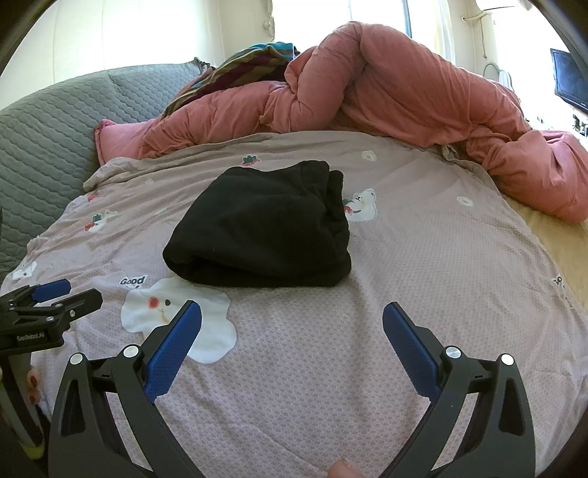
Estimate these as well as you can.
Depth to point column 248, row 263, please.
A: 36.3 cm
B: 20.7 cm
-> B
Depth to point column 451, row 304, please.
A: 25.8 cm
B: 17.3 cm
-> B
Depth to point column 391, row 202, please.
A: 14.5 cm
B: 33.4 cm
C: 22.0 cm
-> B
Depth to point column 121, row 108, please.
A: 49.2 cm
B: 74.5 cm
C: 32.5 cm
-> B
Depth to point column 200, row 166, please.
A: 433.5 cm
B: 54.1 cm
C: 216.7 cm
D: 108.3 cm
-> B
